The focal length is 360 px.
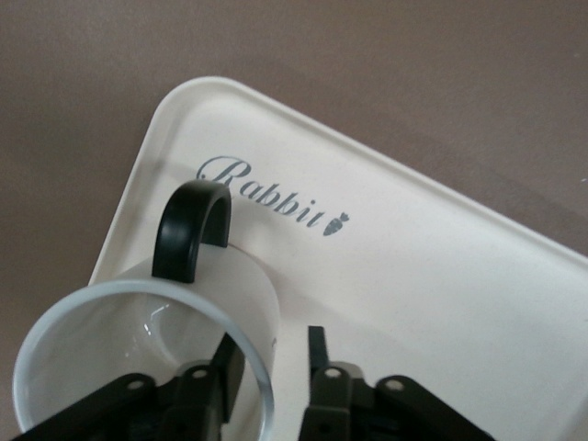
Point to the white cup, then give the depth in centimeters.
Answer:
[253,290], 16.4 centimeters

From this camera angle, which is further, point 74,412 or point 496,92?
point 496,92

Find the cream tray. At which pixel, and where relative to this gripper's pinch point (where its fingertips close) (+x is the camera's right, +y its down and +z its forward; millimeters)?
[441, 276], offset (93, -33, 38)

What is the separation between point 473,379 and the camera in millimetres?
213

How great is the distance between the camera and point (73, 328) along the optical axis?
0.135 meters

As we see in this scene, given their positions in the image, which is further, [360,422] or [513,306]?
[513,306]

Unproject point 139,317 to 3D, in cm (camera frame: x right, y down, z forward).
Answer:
(-8.5, 5.0, 19.1)

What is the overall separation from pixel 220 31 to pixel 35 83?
106 mm

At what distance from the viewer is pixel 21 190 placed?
205mm

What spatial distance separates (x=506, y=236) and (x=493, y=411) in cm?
10.9

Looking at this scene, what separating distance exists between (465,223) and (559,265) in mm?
61

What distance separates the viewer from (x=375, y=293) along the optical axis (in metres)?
0.205

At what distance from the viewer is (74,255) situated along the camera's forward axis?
0.210m

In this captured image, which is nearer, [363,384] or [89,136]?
[363,384]

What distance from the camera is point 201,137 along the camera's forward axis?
0.191 meters

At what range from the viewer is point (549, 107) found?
18.7cm

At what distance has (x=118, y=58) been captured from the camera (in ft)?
0.624

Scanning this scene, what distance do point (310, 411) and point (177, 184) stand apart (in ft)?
0.468

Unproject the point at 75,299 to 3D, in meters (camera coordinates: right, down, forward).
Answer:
(-0.074, 0.025, 0.119)
